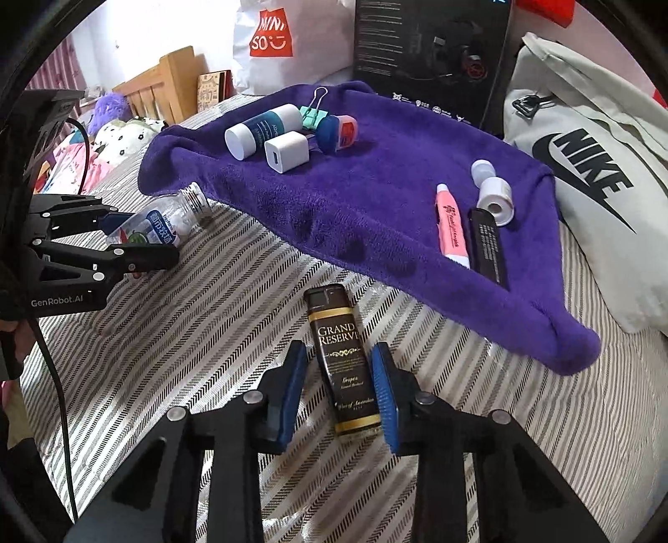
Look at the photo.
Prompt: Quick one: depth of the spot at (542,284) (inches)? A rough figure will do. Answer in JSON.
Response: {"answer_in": 5}

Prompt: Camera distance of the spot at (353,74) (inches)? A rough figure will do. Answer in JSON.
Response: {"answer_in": 12}

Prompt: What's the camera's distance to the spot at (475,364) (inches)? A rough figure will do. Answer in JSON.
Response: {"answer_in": 5}

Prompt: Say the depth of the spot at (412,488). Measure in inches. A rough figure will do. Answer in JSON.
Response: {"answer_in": 4}

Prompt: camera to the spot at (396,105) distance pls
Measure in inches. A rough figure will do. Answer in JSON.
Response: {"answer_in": 9}

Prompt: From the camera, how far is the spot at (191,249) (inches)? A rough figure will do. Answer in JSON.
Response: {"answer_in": 6}

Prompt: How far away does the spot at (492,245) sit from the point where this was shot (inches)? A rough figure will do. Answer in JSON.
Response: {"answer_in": 6}

